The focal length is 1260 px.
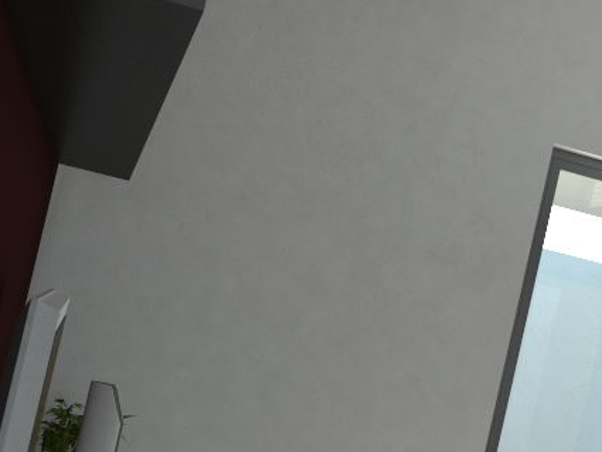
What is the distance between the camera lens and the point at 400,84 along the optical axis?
606cm

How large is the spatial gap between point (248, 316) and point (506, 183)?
1417 millimetres

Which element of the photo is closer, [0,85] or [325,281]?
[0,85]

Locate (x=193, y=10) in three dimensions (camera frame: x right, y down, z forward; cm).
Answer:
(-15, -31, 190)

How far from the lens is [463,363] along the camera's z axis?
6060mm

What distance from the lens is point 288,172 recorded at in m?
5.96

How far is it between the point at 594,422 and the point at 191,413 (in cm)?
204

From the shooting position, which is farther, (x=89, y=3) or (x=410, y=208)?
(x=410, y=208)

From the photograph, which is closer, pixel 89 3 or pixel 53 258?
pixel 89 3

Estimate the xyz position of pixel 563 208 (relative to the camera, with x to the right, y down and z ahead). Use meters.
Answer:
(1.32, -0.09, 6.28)

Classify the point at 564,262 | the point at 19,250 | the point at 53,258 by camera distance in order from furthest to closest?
the point at 564,262, the point at 53,258, the point at 19,250

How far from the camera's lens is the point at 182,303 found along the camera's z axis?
5855 mm

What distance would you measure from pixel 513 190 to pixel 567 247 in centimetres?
44

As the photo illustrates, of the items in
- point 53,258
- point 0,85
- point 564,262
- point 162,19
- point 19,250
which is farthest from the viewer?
point 564,262

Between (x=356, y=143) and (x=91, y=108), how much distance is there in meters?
2.80

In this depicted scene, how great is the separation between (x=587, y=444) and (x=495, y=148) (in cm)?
159

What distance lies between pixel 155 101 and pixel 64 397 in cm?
311

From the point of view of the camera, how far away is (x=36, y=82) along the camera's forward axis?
10.1ft

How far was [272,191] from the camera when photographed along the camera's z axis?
5938mm

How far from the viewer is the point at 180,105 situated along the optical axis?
5.88 metres

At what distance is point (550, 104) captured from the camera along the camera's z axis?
6.18 m

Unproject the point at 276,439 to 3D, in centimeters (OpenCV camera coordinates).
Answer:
(-11, 100, 590)

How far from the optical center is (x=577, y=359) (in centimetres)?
626
